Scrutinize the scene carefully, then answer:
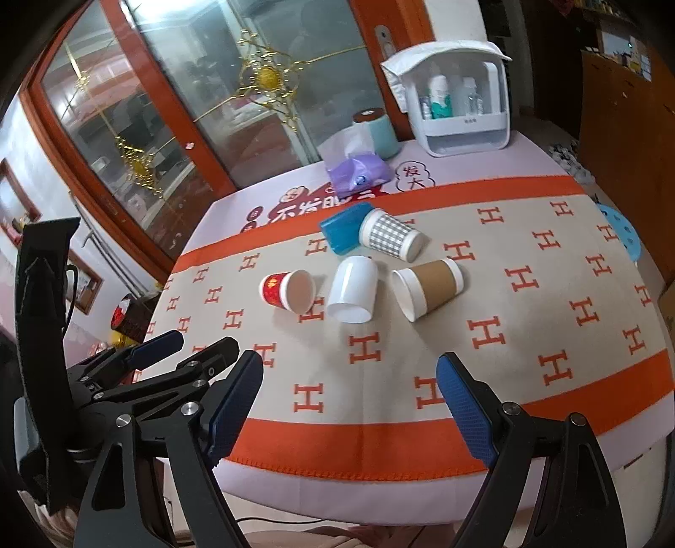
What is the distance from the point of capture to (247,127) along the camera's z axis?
2.293ft

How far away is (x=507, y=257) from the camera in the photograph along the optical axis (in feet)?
1.231

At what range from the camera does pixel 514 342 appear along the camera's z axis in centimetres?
29.9

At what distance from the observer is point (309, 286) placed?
0.441m

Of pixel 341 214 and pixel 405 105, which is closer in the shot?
pixel 341 214

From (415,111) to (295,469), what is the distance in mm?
754

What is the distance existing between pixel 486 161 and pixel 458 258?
1.149 feet

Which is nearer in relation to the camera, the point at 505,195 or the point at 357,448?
the point at 357,448

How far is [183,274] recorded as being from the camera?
2.188 feet

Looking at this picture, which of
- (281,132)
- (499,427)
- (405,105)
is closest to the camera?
(499,427)

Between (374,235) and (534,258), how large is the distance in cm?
28.2

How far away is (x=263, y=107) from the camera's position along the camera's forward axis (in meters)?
0.646

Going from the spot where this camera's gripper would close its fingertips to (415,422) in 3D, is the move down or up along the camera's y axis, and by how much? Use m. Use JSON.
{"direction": "down", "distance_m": 0.131}

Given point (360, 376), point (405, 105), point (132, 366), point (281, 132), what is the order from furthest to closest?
point (281, 132)
point (405, 105)
point (360, 376)
point (132, 366)

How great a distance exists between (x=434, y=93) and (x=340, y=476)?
2.522ft

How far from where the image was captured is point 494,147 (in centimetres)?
55.5

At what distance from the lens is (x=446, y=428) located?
0.271m

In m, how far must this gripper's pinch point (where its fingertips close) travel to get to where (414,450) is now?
0.228

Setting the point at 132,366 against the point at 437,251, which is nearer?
the point at 132,366

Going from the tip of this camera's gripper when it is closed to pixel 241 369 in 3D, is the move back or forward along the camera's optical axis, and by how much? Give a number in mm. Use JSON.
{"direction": "back", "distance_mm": 31}

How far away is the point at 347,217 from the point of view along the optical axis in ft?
1.512

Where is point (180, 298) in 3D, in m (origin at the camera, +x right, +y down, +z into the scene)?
(-0.459, 0.024, 0.602)

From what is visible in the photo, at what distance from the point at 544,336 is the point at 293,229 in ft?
1.811

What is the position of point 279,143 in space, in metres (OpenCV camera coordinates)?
(-0.238, -0.502, 0.766)

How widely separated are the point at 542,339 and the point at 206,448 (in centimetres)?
38.9

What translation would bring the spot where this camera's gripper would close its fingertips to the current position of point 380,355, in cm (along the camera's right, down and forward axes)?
(4.3, 5.7, 22.8)

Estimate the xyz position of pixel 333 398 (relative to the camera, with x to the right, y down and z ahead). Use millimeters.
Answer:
(-21, 152, 342)
